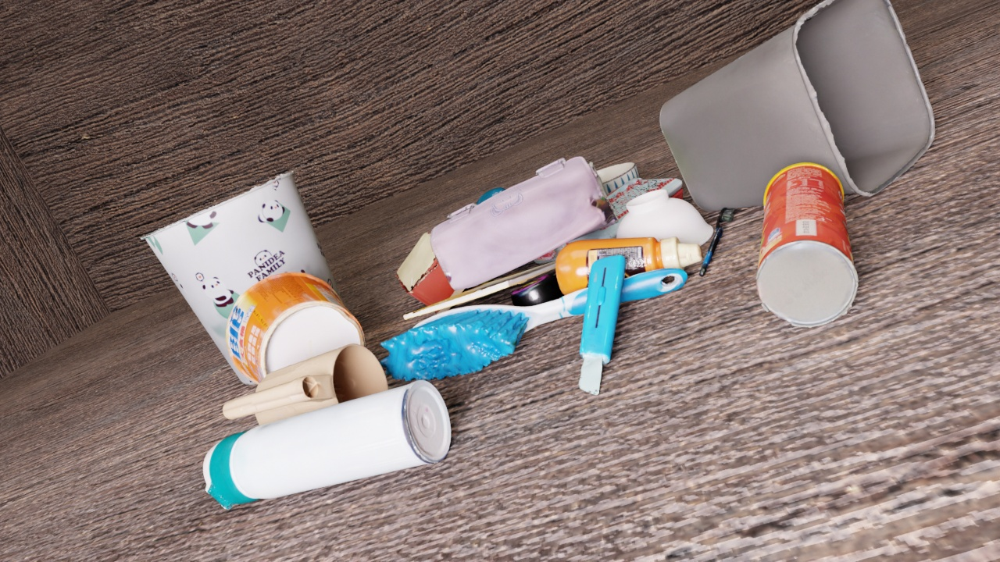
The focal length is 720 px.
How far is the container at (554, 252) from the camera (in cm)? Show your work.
Edge pixels: (598, 172), (536, 263)
Actual span ≈ 15.4 cm
Span in the image = √((598 − 536)² + (263 − 172)²) = 110 px
Distance = focal length × actual span ÷ span in the image = 720 × 15.4 ÷ 110 = 100.8 cm
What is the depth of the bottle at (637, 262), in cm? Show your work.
Edge pixels: (556, 276), (698, 245)
Actual span ≈ 15.3 cm
Span in the image = √((698 − 556)² + (276 − 245)²) = 145 px
Distance = focal length × actual span ÷ span in the image = 720 × 15.3 ÷ 145 = 76.0 cm
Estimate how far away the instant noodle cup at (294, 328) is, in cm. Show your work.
Edge pixels: (230, 361), (353, 315)
Actual span ≈ 15.5 cm
Span in the image = √((353 − 230)² + (361 − 315)²) = 131 px
Distance = focal length × actual span ÷ span in the image = 720 × 15.5 ÷ 131 = 85.2 cm
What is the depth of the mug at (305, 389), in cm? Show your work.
Edge pixels: (222, 410), (381, 365)
Actual span ≈ 15.9 cm
Span in the image = √((381 − 222)² + (410 − 365)²) = 165 px
Distance = focal length × actual span ÷ span in the image = 720 × 15.9 ÷ 165 = 69.4 cm
